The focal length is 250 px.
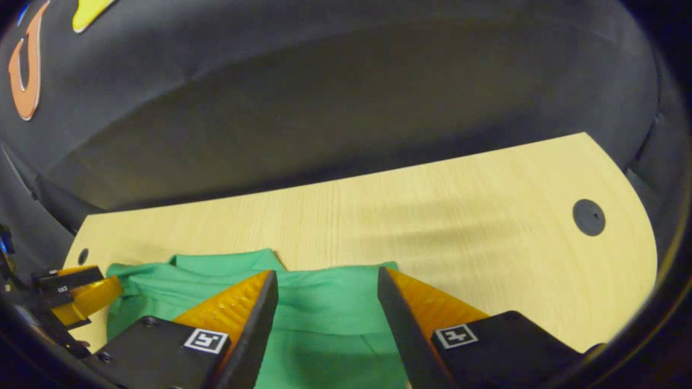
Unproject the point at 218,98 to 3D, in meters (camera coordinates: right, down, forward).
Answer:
(-0.126, -0.107, 0.203)

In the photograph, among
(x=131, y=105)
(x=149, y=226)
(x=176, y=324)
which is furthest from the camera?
(x=149, y=226)

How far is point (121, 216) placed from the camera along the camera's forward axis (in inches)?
13.45

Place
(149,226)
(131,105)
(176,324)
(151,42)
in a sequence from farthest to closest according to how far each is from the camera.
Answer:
(149,226)
(131,105)
(151,42)
(176,324)

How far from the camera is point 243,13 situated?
5.27 inches

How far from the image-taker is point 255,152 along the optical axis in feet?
0.883

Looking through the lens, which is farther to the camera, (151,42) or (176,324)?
(151,42)

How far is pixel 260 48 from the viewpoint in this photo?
16.6cm

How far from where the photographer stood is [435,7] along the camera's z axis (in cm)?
14.0

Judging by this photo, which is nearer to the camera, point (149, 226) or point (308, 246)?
point (308, 246)

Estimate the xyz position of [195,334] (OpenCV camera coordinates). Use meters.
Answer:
(-0.053, 0.061, 0.063)

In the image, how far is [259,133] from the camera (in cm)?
24.7

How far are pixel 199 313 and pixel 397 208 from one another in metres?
0.214

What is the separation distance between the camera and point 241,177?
30.3cm

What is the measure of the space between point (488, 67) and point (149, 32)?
35.2cm

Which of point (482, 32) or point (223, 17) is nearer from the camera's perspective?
point (223, 17)

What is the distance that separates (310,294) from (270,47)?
0.249 m

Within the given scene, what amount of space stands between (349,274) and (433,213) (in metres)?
0.109

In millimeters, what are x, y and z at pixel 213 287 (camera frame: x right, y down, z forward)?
(-136, 116, 213)

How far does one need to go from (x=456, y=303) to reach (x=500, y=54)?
10.35 inches

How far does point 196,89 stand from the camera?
188mm

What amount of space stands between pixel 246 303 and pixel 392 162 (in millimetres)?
256

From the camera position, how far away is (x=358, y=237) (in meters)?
0.240
